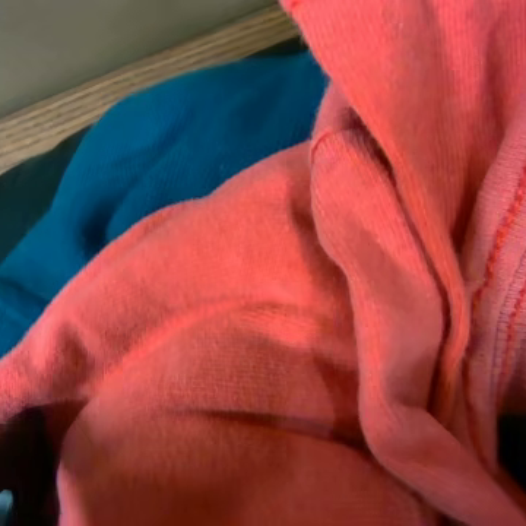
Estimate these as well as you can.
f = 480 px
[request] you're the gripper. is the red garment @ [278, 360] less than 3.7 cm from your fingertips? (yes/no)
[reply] yes
